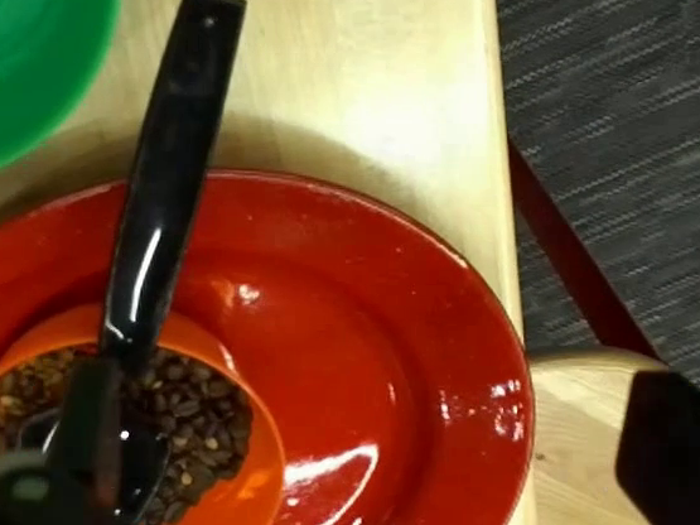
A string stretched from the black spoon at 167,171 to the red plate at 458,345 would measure 6 inches.
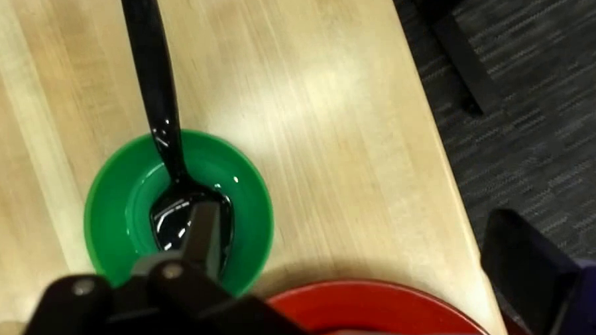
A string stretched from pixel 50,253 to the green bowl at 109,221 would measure 3 inches.
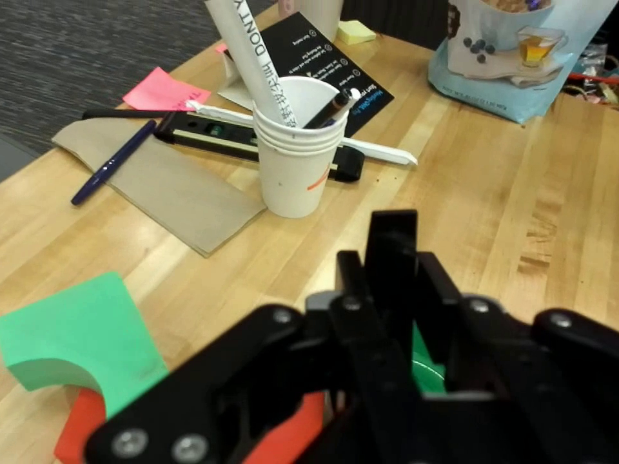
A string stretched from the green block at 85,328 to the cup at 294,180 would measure 8 inches.
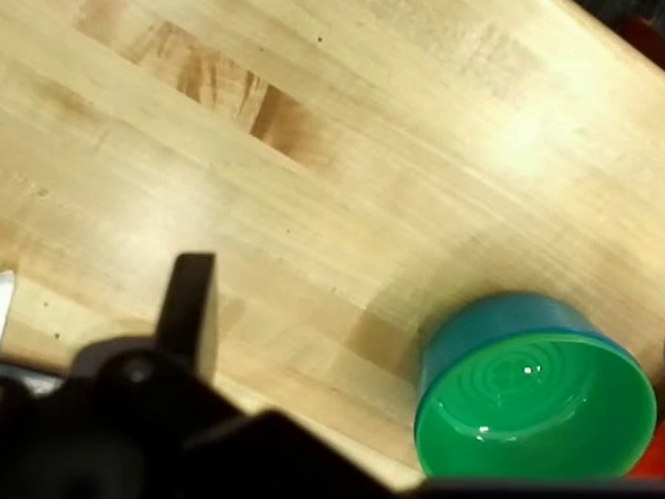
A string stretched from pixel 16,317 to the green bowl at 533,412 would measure 11 inches.
